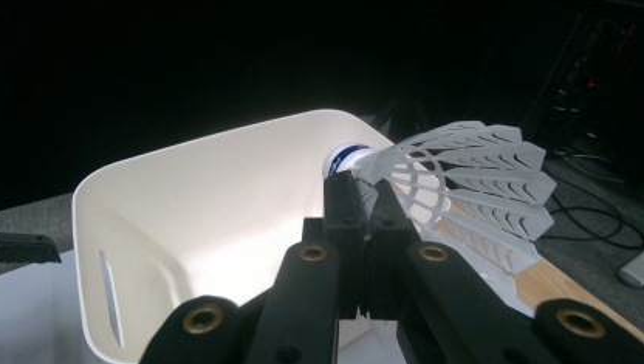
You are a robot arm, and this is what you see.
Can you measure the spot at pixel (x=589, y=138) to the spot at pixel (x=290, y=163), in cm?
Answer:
208.7
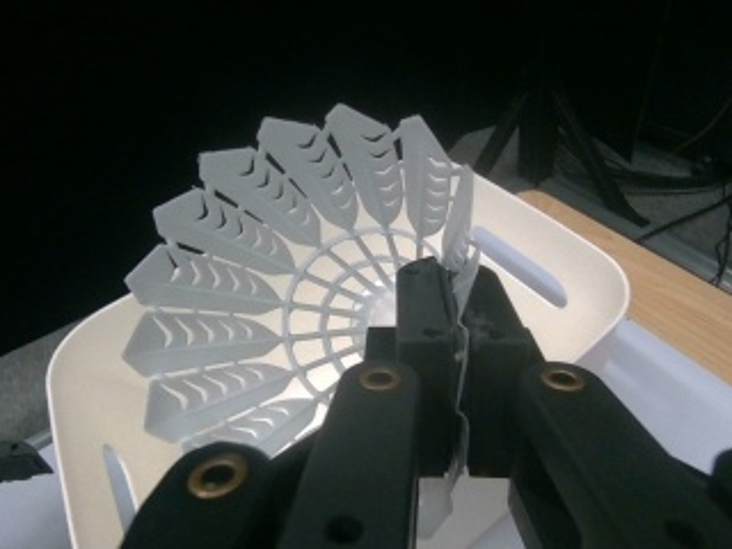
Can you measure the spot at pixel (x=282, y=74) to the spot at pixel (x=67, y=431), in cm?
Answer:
103.8
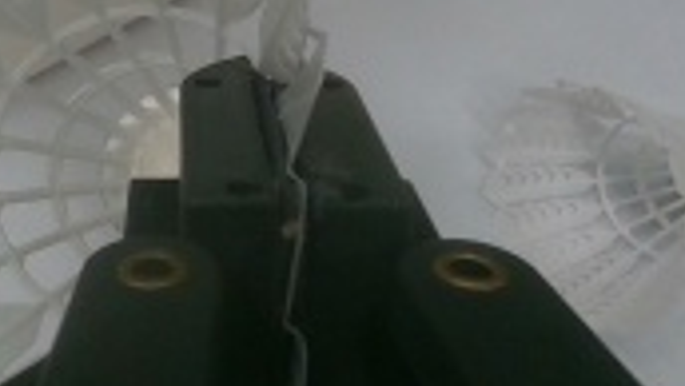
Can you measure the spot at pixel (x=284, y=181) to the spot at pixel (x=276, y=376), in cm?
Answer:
1.8
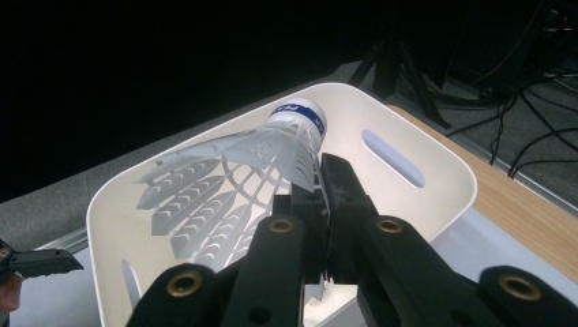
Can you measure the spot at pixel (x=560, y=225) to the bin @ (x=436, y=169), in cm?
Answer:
24.3
